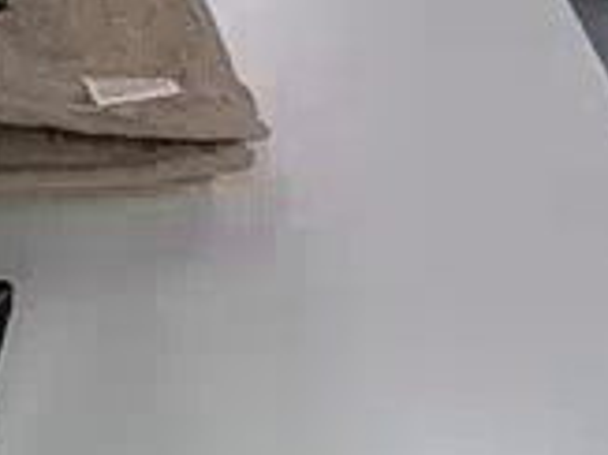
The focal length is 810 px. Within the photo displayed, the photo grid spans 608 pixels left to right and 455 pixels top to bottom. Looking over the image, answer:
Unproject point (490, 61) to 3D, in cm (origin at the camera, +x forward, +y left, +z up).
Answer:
(37.0, -8.6, 7.7)

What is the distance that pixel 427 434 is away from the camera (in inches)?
10.72

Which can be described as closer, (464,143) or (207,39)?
(207,39)

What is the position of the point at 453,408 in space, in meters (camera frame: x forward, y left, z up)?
(0.281, -0.050, -0.060)

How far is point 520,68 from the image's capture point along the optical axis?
1.242 ft

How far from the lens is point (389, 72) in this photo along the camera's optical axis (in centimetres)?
33.7

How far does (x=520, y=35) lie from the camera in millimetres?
390

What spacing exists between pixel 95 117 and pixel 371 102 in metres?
0.124

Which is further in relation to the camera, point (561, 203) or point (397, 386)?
point (561, 203)

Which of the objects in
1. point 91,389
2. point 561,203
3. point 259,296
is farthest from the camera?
point 561,203

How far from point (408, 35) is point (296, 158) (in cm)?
9.6

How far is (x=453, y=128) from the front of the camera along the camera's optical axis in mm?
340

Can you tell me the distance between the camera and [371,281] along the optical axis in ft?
0.941

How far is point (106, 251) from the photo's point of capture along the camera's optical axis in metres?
0.244

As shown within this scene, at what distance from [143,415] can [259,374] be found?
39mm

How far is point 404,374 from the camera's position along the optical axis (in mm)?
277

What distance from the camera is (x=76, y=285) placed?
0.236m

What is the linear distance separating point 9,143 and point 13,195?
0.61 inches

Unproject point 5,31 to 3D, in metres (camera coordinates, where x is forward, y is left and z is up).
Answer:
(0.254, 0.096, 0.063)

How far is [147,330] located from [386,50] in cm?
16.6

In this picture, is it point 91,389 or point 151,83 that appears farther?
point 151,83

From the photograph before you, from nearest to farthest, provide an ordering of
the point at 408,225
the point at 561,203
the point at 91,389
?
the point at 91,389, the point at 408,225, the point at 561,203

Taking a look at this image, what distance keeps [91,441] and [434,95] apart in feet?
0.658
